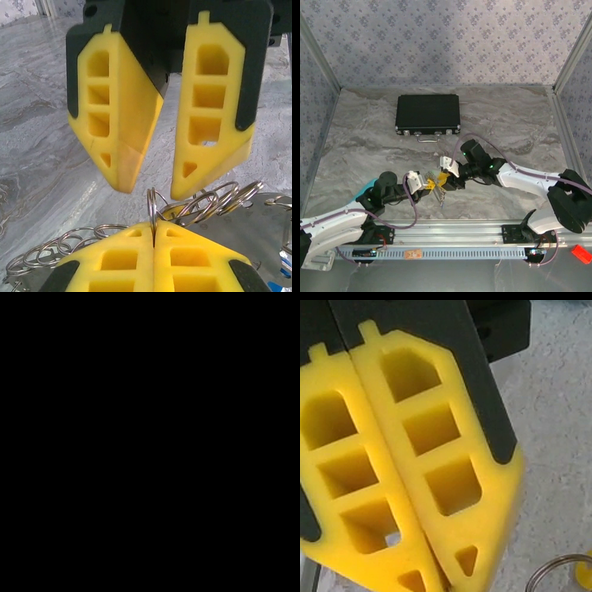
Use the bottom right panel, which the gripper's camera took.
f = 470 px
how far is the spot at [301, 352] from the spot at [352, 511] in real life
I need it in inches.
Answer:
1.4 inches
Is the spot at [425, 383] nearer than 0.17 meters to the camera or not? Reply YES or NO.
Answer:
YES
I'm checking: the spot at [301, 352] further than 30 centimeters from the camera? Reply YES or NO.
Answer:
NO
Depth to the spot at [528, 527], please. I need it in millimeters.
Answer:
232 millimeters
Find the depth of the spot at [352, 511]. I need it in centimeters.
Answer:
9.8 centimeters
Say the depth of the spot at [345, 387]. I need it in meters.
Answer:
0.098 meters
